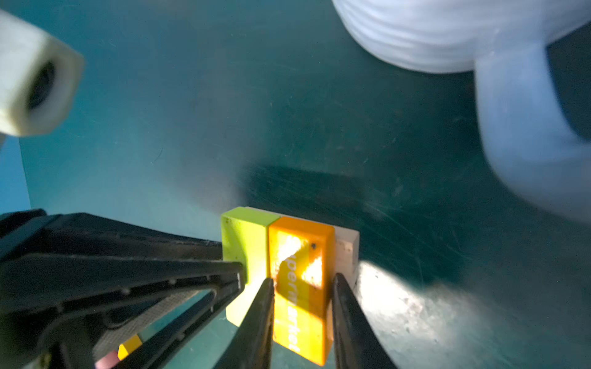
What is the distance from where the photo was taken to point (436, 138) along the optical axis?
0.09m

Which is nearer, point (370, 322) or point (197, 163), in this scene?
point (370, 322)

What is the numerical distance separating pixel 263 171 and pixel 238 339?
0.08m

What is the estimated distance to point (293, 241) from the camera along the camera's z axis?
0.09 m

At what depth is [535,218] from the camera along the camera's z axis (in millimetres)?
75

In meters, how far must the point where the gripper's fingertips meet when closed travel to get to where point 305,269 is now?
0.01

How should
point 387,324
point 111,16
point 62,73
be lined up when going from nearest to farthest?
point 62,73, point 387,324, point 111,16

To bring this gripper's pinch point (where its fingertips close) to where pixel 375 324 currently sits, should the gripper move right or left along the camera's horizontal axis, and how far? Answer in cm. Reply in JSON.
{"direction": "right", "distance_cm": 4.2}

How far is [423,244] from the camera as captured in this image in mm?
93

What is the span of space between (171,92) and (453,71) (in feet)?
0.59

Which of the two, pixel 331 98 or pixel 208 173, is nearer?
pixel 331 98

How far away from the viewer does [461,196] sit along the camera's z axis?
0.276ft

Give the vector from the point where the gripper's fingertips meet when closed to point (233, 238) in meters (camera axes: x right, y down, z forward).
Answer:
(-0.032, -0.017, 0.013)

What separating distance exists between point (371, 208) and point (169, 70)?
172 mm

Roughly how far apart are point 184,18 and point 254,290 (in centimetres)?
17.2

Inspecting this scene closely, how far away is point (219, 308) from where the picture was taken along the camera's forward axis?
0.325 feet

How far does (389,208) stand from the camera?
0.10 m

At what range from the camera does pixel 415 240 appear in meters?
0.09

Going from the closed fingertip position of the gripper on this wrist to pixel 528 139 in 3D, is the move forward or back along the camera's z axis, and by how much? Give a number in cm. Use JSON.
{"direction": "back", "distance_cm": 4.4}

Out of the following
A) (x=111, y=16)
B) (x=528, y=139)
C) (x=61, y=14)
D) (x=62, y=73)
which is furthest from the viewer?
(x=61, y=14)

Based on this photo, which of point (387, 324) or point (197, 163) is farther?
point (197, 163)

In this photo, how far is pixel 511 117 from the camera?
0.183 ft

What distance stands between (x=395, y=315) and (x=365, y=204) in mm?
54

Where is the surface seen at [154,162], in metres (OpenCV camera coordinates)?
(-0.129, -0.006, 0.187)

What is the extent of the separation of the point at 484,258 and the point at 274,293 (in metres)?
0.09

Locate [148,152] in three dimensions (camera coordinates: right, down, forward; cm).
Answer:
(-13.6, -1.4, 18.9)

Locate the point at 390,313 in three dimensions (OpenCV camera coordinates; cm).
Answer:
(4.7, 6.8, 10.4)
